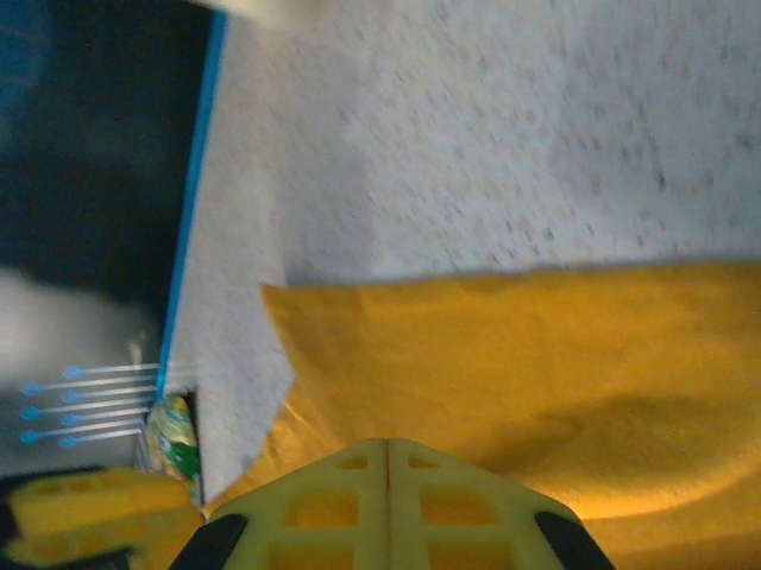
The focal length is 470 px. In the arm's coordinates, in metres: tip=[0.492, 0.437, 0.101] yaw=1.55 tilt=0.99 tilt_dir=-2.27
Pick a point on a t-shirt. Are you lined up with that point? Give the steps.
T-shirt: at (535, 344)
Going straight down, the gripper lands at: (581, 415)
Error right in the picture ≈ -0.014 m
Error up in the picture ≈ 0.022 m
Picture right, in the arm's axes = (cos(yaw), sin(yaw)) = (cos(1.55), sin(1.55)) = (0.021, 1.000)
Picture up, in the arm's axes = (-sin(yaw), cos(yaw)) = (-1.000, 0.021)
Move = error right × picture right + error up × picture up = -0.014 × (0.021, 1.000) + 0.022 × (-1.000, 0.021) = (-0.022, -0.014) m
Target = tip + move = (0.492, 0.437) + (-0.022, -0.014) = (0.470, 0.423) m
Length of the move = √((-0.022)² + (-0.014)²) = 0.026 m
Lined up (within 0.02 m)? 0.026 ≥ 0.02, so no
